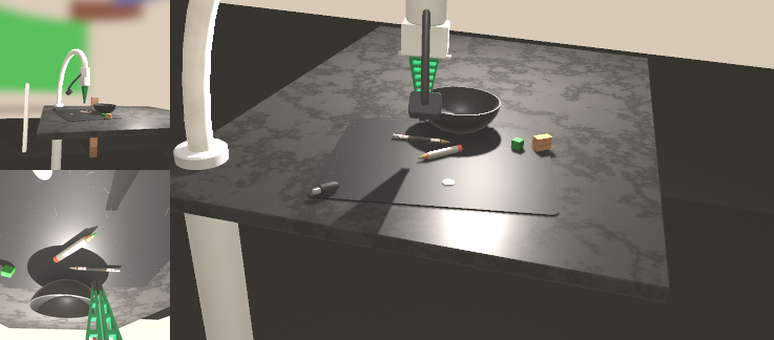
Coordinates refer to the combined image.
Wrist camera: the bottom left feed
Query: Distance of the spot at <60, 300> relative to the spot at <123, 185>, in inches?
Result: ~12.5 in
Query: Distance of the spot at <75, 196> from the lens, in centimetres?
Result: The camera is 11.5 cm from the spot at <75, 196>.
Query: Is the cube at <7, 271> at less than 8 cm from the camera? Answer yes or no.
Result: no
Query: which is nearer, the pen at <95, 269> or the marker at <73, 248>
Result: The marker, by the look of it.
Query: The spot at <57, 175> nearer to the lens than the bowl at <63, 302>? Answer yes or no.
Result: yes
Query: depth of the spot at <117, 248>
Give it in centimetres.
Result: Somewhere near 17.3 cm.
